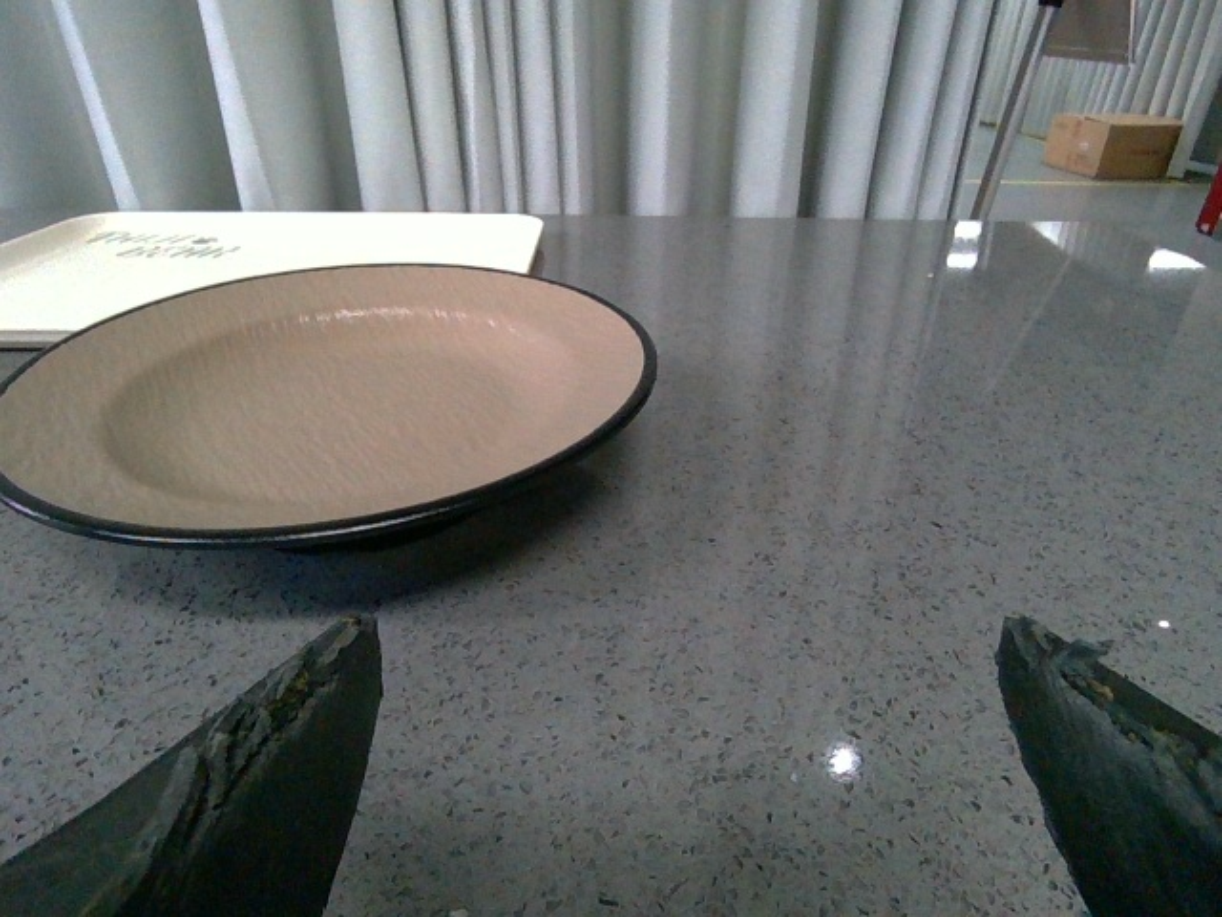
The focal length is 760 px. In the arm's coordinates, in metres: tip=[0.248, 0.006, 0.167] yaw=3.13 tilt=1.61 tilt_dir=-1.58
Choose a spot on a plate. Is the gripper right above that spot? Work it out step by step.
Plate: at (298, 409)
Where the gripper would land: below the picture
Gap right in the picture: about -0.135 m
Gap up in the picture: about 0.199 m
Picture right, in the arm's axes = (cos(yaw), sin(yaw)) = (cos(3.13), sin(3.13)) = (-1.000, 0.012)
Picture up, in the arm's axes = (-sin(yaw), cos(yaw)) = (-0.012, -1.000)
Move = gap right * picture right + gap up * picture up = -0.135 * (-1.000, 0.012) + 0.199 * (-0.012, -1.000) = (0.133, -0.201) m
Target = tip + move = (0.248, 0.006) + (0.133, -0.201) = (0.381, -0.195) m
Length of the move = sqrt(0.133^2 + (-0.201)^2) = 0.241 m
Lined up (within 0.02 m)? 0.241 >= 0.02, so no
